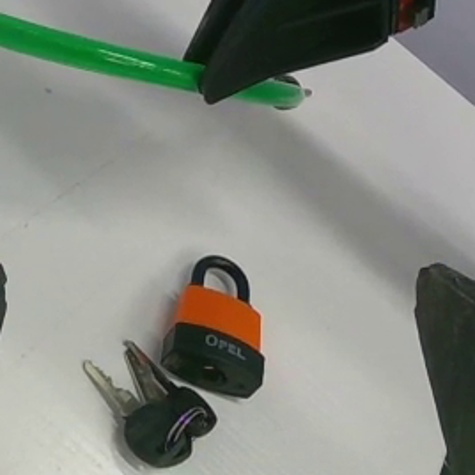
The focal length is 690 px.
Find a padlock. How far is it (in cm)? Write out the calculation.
Position in the image: (210, 351)
Opposite edges: (178, 309), (259, 341)
Span in pixels = √((259 - 178)² + (341 - 309)²) = 87 px
Actual span ≈ 4.0 cm
Distance = focal length · actual span / span in pixels = 690 · 4.0 / 87 = 31.7 cm
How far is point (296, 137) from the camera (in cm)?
47.6
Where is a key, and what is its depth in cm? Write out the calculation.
Position in the image: (194, 412)
Opposite edges: (126, 363), (211, 430)
Span in pixels = √((211 - 126)² + (430 - 363)²) = 108 px
Actual span ≈ 4.7 cm
Distance = focal length · actual span / span in pixels = 690 · 4.7 / 108 = 30.0 cm
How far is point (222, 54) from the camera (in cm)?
27.2
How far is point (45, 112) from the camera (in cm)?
37.7
